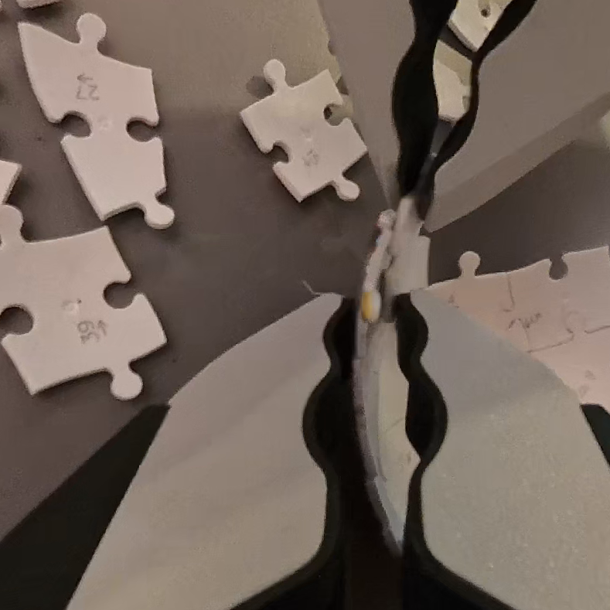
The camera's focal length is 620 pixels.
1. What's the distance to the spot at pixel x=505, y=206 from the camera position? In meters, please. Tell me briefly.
Estimated at 0.195 m.
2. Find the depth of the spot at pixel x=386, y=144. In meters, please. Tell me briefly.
About 0.118 m from the camera.
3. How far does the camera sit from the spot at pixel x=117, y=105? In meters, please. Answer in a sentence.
It's roughly 0.142 m from the lens.
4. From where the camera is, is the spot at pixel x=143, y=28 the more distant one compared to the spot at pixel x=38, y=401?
yes
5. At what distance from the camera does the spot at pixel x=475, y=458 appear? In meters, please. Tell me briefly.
0.081 m.
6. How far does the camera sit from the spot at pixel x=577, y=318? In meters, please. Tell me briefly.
Somewhere near 0.166 m.
